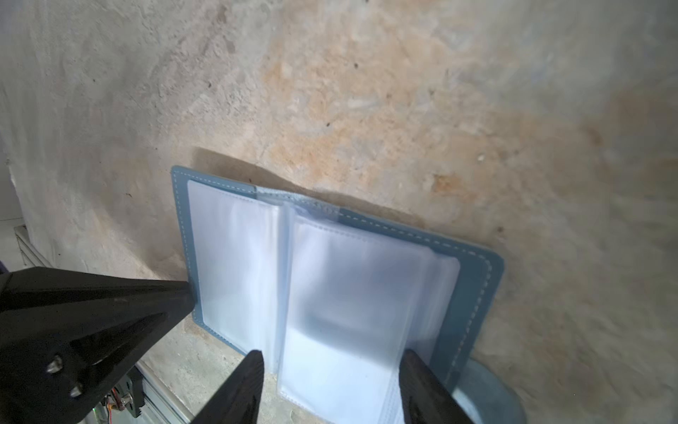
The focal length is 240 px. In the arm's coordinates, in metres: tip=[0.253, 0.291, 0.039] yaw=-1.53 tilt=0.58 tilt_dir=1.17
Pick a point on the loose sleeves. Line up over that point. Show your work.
Loose sleeves: pixel (348, 294)
Spot straight below the gripper: (339, 343)
Error right in the picture ≈ 0.004 m
Error up in the picture ≈ 0.024 m
Picture right, in the arm's axes = (cos(yaw), sin(yaw)) = (cos(-1.53), sin(-1.53)) = (0.041, -0.999)
Picture up, in the arm's axes = (-sin(yaw), cos(yaw)) = (0.999, 0.041)
Move = error right × picture right + error up × picture up = 0.004 × (0.041, -0.999) + 0.024 × (0.999, 0.041) = (0.024, -0.003) m
Goal = tip + move = (0.253, 0.291) + (0.024, -0.003) = (0.277, 0.288) m
Length of the move = √(0.024² + (-0.003)²) = 0.024 m
Already lined up (within 0.02 m)? 0.024 ≥ 0.02, so no
